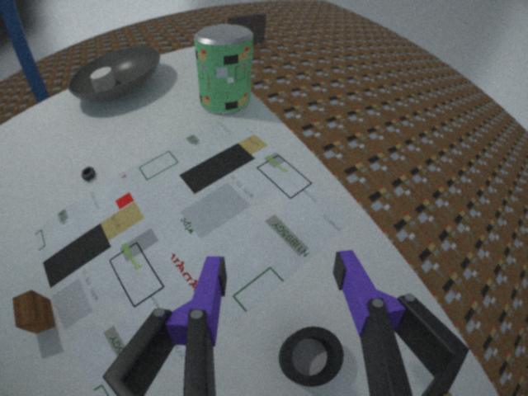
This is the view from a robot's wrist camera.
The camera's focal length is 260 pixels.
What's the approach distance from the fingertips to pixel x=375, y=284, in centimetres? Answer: 6 cm
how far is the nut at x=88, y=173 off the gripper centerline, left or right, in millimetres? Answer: 213 mm left
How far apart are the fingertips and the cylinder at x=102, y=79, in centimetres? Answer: 43 cm
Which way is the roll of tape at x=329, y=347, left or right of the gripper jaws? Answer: Right
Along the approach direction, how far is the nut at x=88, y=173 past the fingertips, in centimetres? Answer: 16 cm
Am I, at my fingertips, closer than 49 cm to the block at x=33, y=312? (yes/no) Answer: Yes
